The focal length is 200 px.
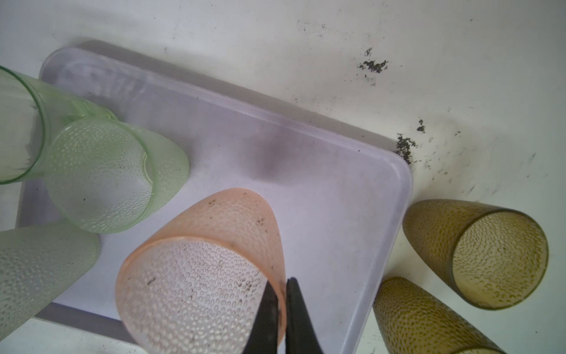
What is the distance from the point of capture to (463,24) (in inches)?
7.92

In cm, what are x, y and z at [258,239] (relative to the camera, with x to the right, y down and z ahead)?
(-1.1, 2.8, 9.0)

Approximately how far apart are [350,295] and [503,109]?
0.822 feet

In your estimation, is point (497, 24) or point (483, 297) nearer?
point (483, 297)

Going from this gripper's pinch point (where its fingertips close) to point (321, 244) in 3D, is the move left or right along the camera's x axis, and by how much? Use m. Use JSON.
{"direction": "right", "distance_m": 0.044}

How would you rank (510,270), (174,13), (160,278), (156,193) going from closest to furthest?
(160,278)
(156,193)
(510,270)
(174,13)

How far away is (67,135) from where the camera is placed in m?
0.131

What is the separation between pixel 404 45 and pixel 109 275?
0.393 metres

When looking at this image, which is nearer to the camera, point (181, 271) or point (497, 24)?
point (181, 271)

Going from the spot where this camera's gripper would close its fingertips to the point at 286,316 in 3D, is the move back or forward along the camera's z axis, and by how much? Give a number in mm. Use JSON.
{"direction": "back", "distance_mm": 20}

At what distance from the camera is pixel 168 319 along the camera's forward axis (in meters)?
0.102

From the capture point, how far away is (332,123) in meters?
0.208

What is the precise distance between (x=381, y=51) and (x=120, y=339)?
401 millimetres

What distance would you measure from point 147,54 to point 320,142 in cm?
19.3

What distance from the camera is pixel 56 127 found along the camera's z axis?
0.447ft

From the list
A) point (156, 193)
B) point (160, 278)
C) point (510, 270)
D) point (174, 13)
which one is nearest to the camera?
point (160, 278)

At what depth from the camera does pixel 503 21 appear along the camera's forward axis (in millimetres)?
201

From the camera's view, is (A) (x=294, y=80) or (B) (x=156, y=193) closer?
(B) (x=156, y=193)

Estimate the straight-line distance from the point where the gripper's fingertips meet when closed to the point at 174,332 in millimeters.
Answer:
59

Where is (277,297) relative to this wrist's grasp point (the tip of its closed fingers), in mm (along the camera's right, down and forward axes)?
(-1, -4, -15)

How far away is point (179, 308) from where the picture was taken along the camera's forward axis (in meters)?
0.109

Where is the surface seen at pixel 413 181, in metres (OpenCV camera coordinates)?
(0.134, 0.007, 0.203)

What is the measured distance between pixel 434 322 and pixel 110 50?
0.368 meters

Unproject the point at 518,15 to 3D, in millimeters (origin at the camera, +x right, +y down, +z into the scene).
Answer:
(239, -150, 201)

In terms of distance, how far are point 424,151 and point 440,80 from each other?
0.069 meters

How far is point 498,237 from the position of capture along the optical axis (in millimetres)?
173

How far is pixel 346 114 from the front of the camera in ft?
0.684
